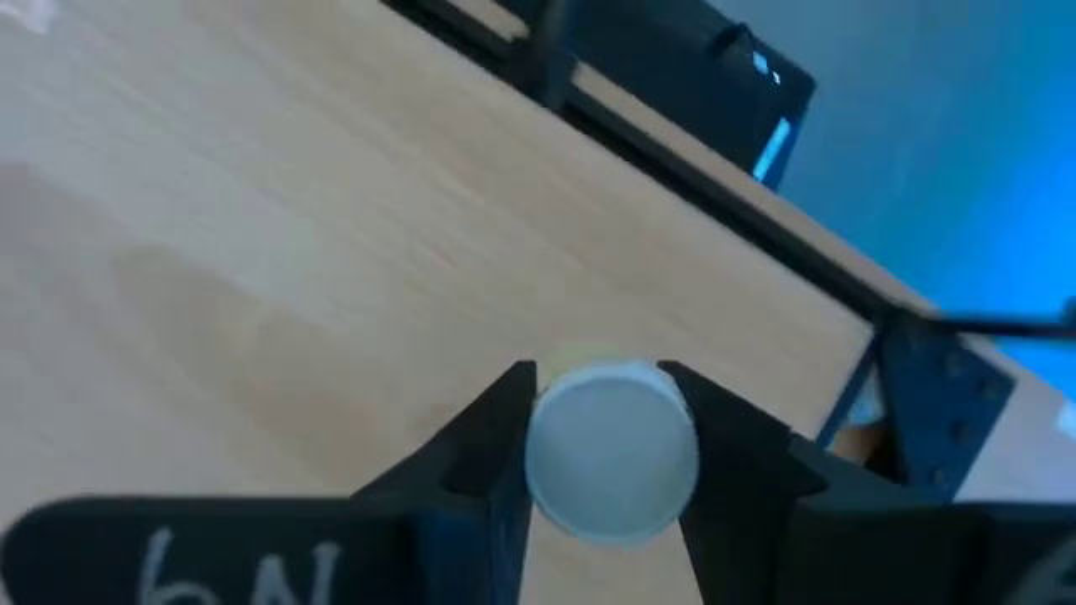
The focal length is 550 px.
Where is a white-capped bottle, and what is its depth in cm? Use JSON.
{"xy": [614, 452], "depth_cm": 7.8}
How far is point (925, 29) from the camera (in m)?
1.206
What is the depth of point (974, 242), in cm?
124.4
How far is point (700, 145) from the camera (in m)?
0.218
